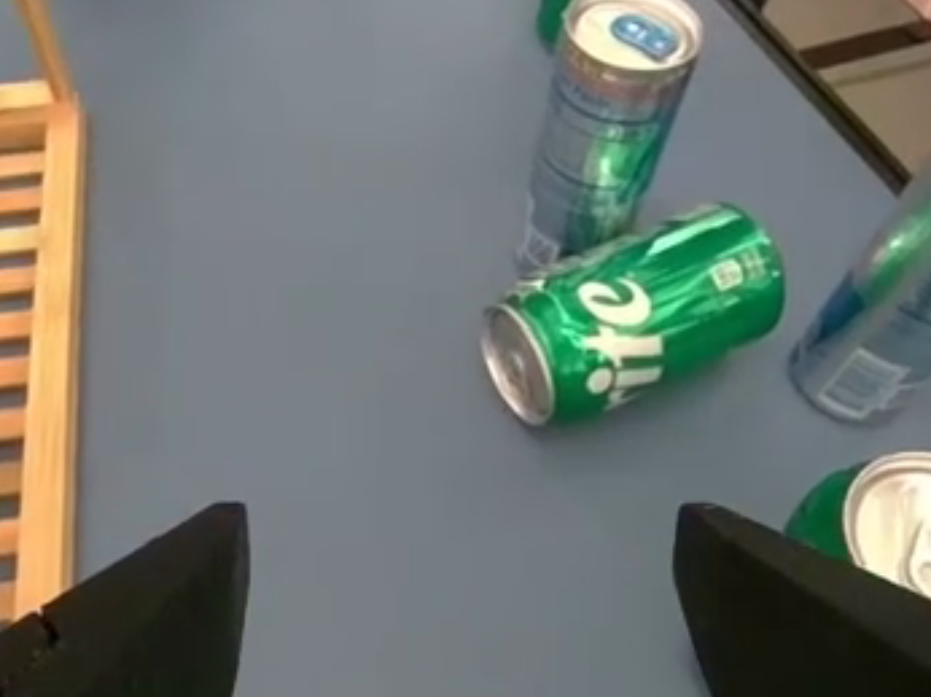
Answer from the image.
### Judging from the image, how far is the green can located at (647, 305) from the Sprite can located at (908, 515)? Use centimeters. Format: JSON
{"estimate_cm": 13.9}

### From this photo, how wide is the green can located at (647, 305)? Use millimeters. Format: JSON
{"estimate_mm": 60}

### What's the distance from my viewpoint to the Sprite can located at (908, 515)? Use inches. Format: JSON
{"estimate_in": 9.2}

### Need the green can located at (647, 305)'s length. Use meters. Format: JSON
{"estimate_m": 0.131}

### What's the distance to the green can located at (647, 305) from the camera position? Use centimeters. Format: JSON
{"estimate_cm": 34.9}

